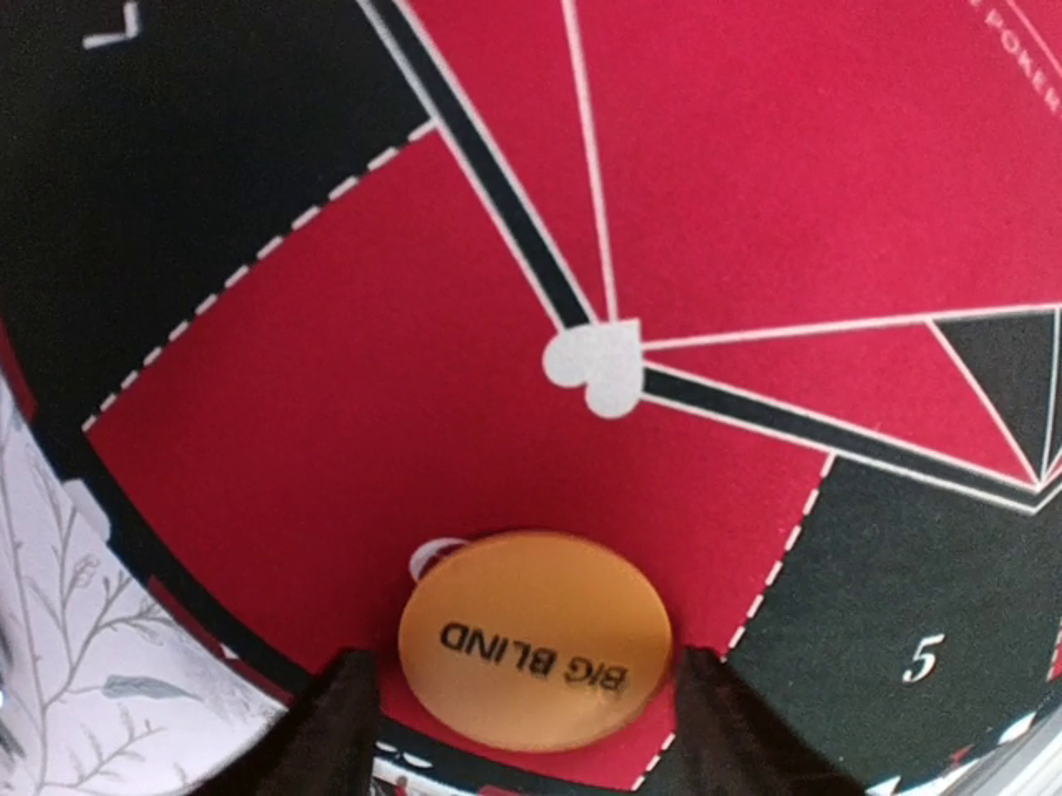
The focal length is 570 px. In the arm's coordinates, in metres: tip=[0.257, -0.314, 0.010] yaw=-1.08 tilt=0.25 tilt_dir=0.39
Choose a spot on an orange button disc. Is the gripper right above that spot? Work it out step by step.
Orange button disc: at (536, 637)
Spot straight below the gripper: (527, 676)
Gap right in the picture ~ 0.002 m
Gap up in the picture ~ 0.009 m
Picture right, in the arm's axes = (cos(yaw), sin(yaw)) = (cos(-1.08), sin(-1.08)) = (0.471, -0.882)
Picture up, in the arm's axes = (-sin(yaw), cos(yaw)) = (0.882, 0.471)
Move = gap right * picture right + gap up * picture up = 0.002 * (0.471, -0.882) + 0.009 * (0.882, 0.471) = (0.009, 0.002) m
New position = tip + move = (0.257, -0.314) + (0.009, 0.002) = (0.266, -0.312) m
Distance to move = sqrt(0.009**2 + 0.002**2) = 0.009 m
Lined up (within 0.02 m)? 0.009 < 0.02, so yes
